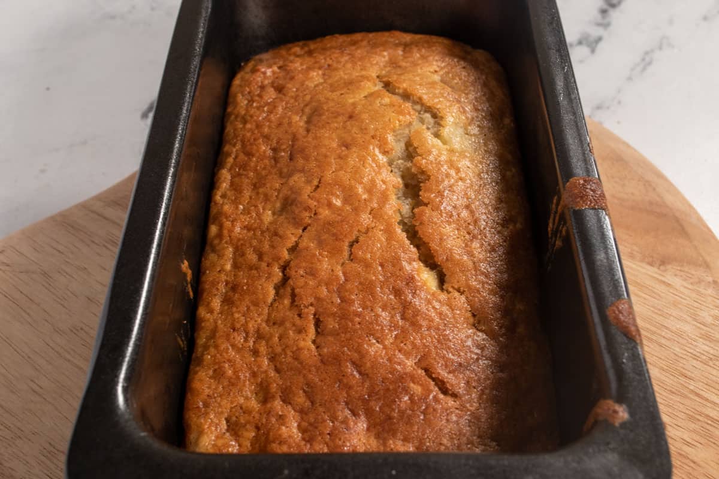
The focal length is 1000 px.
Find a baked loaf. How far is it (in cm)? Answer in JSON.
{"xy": [369, 258], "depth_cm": 34.6}
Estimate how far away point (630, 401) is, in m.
0.288
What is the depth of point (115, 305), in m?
0.309
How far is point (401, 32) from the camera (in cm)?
43.3
